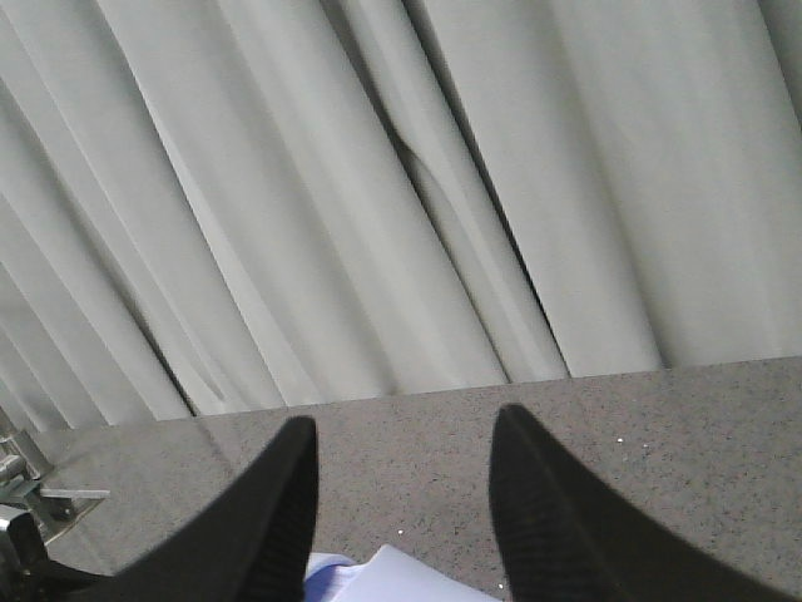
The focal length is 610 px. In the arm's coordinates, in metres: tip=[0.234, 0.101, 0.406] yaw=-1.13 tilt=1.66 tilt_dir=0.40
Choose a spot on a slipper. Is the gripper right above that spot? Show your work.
Slipper: pixel (390, 581)
Going straight down, the gripper lands: below the picture
Error right in the picture ≈ -0.054 m
Error up in the picture ≈ 0.107 m
Picture right, in the arm's axes = (cos(yaw), sin(yaw)) = (cos(-1.13), sin(-1.13)) = (0.427, -0.904)
Picture up, in the arm's axes = (-sin(yaw), cos(yaw)) = (0.904, 0.427)
Move = error right · picture right + error up · picture up = -0.054 · (0.427, -0.904) + 0.107 · (0.904, 0.427) = (0.074, 0.095) m
Goal = tip + move = (0.234, 0.101) + (0.074, 0.095) = (0.308, 0.196) m
Distance to move = √(0.074² + 0.095²) = 0.120 m
Lined up (within 0.02 m)? 0.120 ≥ 0.02, so no
